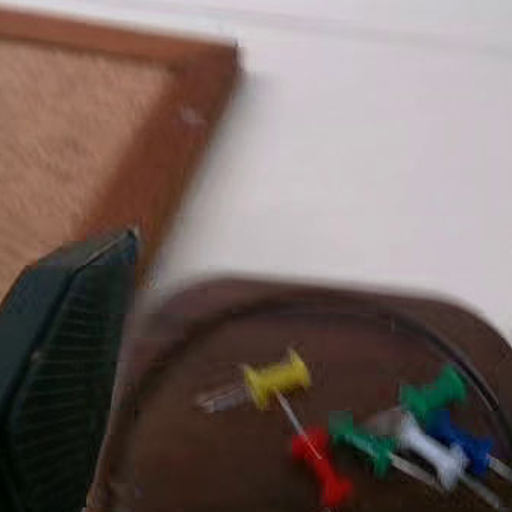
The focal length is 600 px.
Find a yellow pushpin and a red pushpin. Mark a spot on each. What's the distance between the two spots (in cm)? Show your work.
Yellow pushpin: pixel (288, 374), depth ≈ 14.1 cm
Red pushpin: pixel (308, 449), depth ≈ 13.2 cm
Difference in the image plane ≈ 1.5 cm
Depth difference = 14.1 - 13.2 = 0.9 cm
Straight-line distance = sqrt(difference in the image plane^2 + depth difference^2) = sqrt(1.5^2 + 0.9^2) = 1.7 cm
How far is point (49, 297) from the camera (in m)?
0.07
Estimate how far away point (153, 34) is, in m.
0.22
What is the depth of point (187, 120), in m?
0.19
